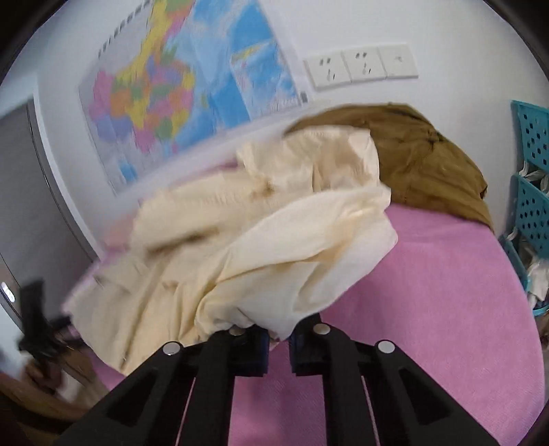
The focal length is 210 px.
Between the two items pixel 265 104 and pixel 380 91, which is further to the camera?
pixel 265 104

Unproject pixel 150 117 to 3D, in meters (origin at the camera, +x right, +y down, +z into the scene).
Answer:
(-0.397, -0.376, 0.506)

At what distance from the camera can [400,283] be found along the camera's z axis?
14.6 cm

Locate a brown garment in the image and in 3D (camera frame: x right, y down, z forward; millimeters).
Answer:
[428,165], at (217, -99, 226)

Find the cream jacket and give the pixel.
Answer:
(274,239)

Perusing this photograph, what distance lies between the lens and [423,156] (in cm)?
23.5

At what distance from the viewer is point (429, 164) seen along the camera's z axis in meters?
0.226

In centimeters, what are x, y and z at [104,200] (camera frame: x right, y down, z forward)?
(-88.7, -18.1, 82.4)

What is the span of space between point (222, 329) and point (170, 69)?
0.660 metres

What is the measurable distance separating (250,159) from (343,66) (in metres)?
0.300

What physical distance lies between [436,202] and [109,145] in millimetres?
1025

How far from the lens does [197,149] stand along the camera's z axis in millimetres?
541

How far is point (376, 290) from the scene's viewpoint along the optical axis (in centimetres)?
14.8

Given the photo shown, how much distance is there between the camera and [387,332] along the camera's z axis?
0.116m

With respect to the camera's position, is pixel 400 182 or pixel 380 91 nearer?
pixel 400 182

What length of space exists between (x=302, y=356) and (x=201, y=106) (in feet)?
1.929

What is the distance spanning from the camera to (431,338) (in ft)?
0.323

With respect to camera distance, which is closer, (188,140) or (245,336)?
(245,336)

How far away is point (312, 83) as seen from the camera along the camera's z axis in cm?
37.1
